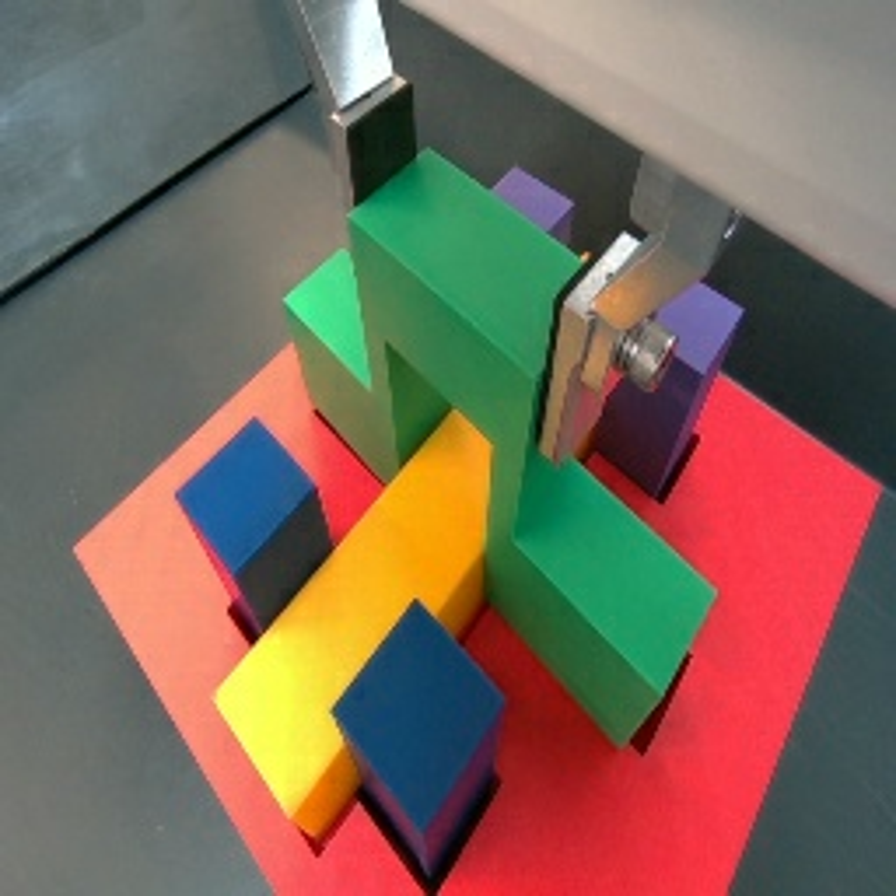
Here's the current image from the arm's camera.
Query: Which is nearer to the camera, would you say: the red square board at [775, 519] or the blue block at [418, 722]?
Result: The blue block, it seems.
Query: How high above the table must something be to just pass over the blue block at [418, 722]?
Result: It reaches 11.0 cm.
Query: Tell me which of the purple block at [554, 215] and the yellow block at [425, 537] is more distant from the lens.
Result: The purple block is further.
